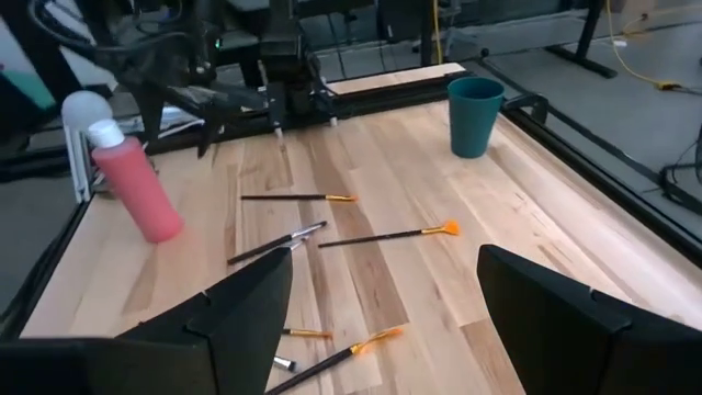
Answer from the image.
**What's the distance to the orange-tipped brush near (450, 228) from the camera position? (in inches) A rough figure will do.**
18 inches.

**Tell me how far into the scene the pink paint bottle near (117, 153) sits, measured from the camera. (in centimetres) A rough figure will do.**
40 centimetres.

